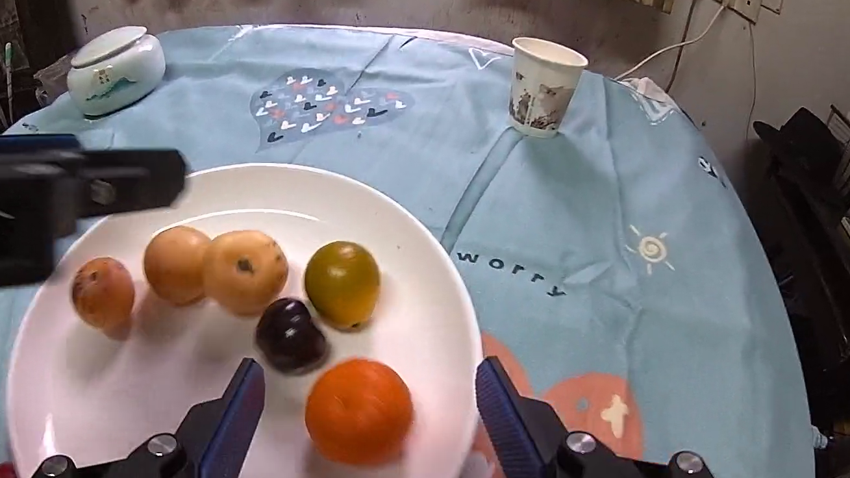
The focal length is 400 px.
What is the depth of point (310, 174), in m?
0.24
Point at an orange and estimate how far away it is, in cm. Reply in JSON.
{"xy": [359, 411], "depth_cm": 14.5}
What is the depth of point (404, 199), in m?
0.28
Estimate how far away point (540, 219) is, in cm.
26.4
